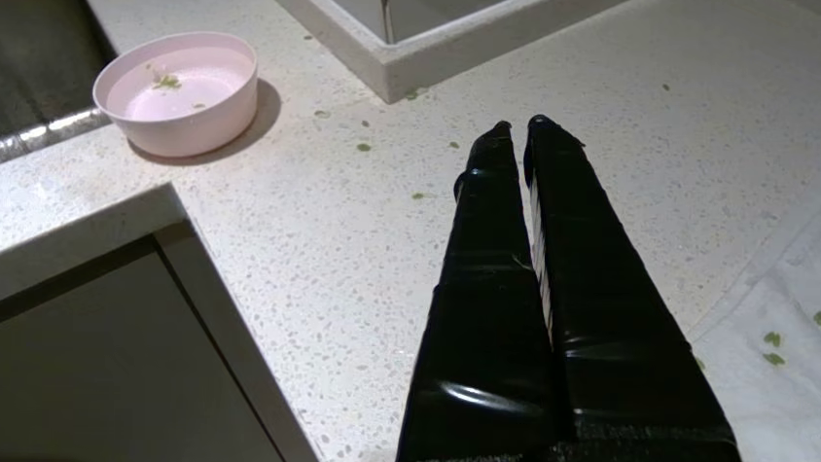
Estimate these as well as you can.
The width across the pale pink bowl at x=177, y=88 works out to 12.3 cm.
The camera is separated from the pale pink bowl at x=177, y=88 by 54.2 cm.
